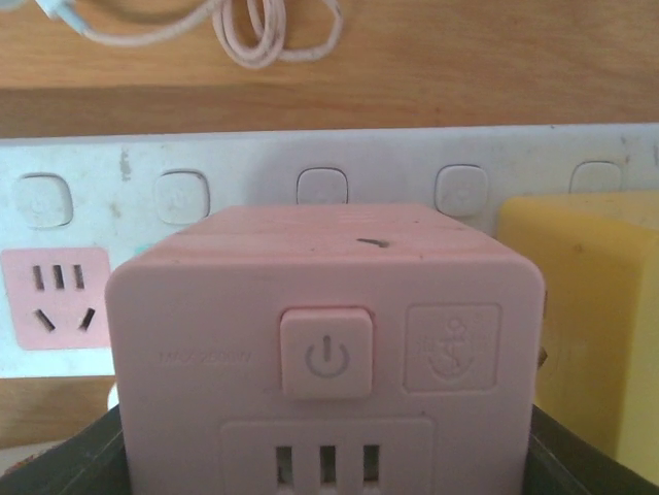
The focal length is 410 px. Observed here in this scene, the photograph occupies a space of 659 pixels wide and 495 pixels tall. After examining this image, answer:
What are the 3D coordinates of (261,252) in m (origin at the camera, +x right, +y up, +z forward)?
(-0.009, -0.001, 0.055)

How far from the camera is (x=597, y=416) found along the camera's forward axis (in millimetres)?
80

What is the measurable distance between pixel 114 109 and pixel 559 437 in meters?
0.159

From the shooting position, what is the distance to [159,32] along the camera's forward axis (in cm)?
13.0

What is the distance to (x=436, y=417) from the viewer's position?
5.7cm

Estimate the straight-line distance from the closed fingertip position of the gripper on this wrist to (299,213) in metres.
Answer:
0.042

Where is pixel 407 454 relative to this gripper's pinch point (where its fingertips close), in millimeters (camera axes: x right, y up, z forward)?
(11, 4, -37)

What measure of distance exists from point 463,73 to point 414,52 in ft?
0.064

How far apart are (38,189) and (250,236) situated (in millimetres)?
92

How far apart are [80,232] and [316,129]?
8.5cm

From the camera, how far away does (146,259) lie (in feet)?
0.174

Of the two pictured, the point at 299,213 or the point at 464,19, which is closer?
the point at 299,213

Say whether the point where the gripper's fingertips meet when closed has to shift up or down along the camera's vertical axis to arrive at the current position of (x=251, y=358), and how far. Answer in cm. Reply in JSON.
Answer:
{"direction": "up", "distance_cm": 1.9}

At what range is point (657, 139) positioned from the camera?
4.95 inches

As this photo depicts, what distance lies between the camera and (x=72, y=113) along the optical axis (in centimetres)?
14.4

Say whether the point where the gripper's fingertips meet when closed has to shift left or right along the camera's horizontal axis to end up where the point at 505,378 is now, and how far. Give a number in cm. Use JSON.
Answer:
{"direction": "right", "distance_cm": 2.4}

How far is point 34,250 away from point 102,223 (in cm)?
2.4

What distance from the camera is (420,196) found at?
0.126m

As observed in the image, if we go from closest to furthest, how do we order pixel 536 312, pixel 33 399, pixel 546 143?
pixel 536 312
pixel 546 143
pixel 33 399

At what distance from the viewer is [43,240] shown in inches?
4.86

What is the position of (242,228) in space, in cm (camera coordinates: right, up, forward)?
(-1.6, 0.3, 7.6)

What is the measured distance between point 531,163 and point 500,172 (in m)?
0.010

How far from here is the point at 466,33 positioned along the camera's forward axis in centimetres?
14.0

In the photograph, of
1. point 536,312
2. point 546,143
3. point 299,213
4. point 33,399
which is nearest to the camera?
point 536,312

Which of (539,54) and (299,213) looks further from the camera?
(539,54)

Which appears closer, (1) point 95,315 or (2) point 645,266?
(2) point 645,266

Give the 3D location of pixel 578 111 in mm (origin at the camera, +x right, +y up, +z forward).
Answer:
(92, 49, 147)
